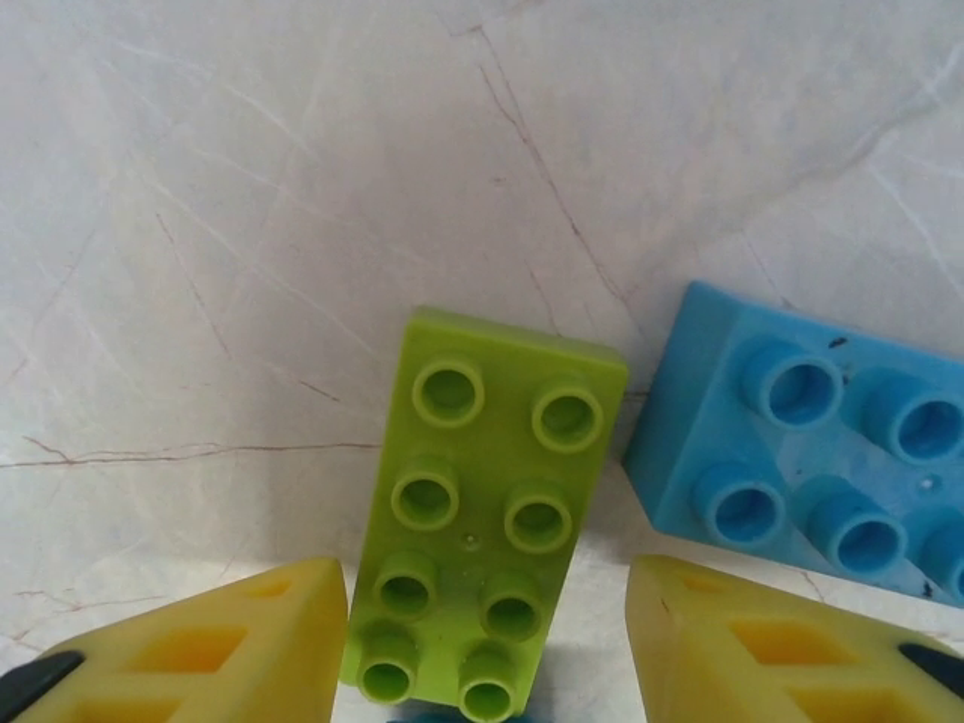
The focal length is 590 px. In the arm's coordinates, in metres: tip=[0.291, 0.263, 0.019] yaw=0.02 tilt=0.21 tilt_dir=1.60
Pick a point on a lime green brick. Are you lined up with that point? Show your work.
Lime green brick: pixel (475, 543)
Spot straight below the gripper: (484, 586)
Error right in the image ≈ -0.002 m
Error up in the image ≈ 0.010 m
Image right, in the arm's axes = (cos(yaw), sin(yaw)) = (cos(0.02), sin(0.02)) = (1.000, 0.020)
Image up, in the arm's axes = (-sin(yaw), cos(yaw)) = (-0.020, 1.000)
Move = error right × image right + error up × image up = -0.002 × (1.000, 0.020) + 0.010 × (-0.020, 1.000) = (-0.002, 0.010) m
Goal = tip + move = (0.291, 0.263) + (-0.002, 0.010) = (0.289, 0.273) m
Distance to move = √((-0.002)² + 0.010²) = 0.010 m
Lined up (within 0.02 m)? 0.010 < 0.02, so yes
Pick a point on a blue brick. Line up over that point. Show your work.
Blue brick: pixel (814, 467)
Spot straight below the gripper: (484, 586)
Error right in the image ≈ 0.043 m
Error up in the image ≈ 0.025 m
Image right, in the arm's axes = (cos(yaw), sin(yaw)) = (cos(0.02), sin(0.02)) = (1.000, 0.020)
Image up, in the arm's axes = (-sin(yaw), cos(yaw)) = (-0.020, 1.000)
Move = error right × image right + error up × image up = 0.043 × (1.000, 0.020) + 0.025 × (-0.020, 1.000) = (0.042, 0.026) m
Goal = tip + move = (0.291, 0.263) + (0.042, 0.026) = (0.333, 0.289) m
Distance to move = √(0.042² + 0.026²) = 0.049 m
Lined up to begin with (within 0.02 m)? 0.049 ≥ 0.02, so no
